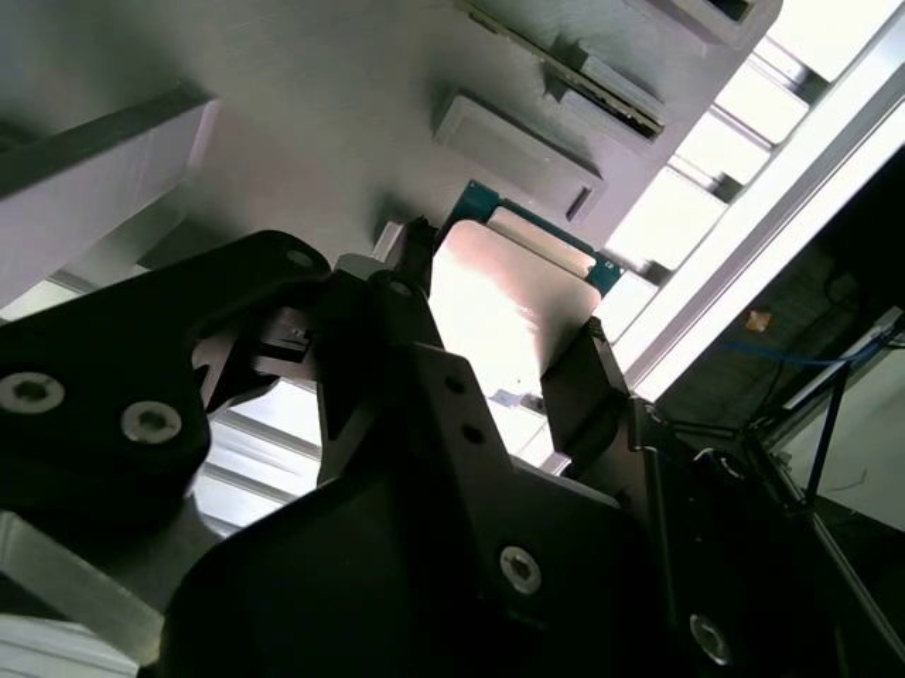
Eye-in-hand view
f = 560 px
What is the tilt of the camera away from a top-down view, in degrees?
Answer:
around 36°
